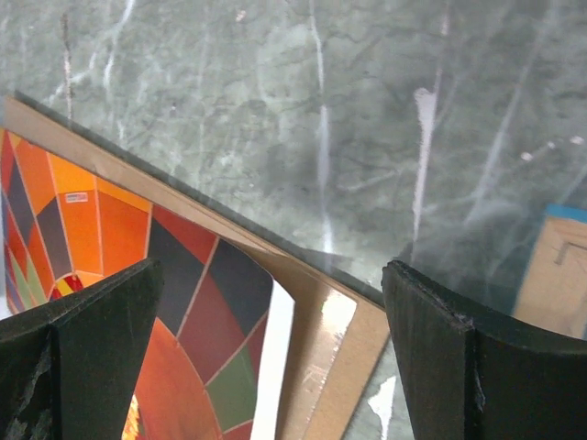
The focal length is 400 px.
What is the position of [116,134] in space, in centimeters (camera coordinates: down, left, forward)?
(-5.0, 10.2, 22.8)

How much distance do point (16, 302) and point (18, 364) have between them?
13.12 inches

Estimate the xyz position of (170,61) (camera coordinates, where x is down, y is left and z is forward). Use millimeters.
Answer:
(-78, 61, 195)

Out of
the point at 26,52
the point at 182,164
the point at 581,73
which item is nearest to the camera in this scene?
the point at 581,73

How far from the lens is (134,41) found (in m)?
0.21

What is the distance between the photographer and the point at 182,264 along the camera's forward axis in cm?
21.1

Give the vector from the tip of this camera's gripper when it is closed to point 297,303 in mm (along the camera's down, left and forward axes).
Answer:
(19, -10, 28)

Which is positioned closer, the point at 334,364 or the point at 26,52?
the point at 334,364

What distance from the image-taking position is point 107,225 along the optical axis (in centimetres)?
24.1

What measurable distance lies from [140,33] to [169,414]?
221 mm

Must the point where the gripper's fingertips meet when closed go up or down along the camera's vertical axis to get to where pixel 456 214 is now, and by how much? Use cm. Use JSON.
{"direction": "up", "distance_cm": 2.0}

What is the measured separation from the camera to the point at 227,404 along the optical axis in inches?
8.37

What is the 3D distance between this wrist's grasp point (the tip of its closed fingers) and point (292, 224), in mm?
31

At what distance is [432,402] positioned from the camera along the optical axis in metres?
0.10

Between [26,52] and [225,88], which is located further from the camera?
[26,52]

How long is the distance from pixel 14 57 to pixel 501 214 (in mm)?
321

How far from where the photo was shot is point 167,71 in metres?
0.20

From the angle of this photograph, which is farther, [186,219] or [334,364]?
[186,219]

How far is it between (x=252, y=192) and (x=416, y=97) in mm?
82

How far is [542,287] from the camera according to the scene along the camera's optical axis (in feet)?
0.42

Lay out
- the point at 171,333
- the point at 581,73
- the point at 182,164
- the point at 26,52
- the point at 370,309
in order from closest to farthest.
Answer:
the point at 581,73 < the point at 370,309 < the point at 182,164 < the point at 171,333 < the point at 26,52

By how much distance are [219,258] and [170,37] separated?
11.1cm

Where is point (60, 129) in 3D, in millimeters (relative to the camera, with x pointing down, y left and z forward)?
(-58, 150, 252)

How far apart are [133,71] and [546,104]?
19.1 cm

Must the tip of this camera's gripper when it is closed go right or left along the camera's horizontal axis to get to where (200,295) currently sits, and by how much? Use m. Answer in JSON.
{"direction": "left", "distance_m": 0.041}

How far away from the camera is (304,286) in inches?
6.80

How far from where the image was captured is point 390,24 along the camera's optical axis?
0.449ft
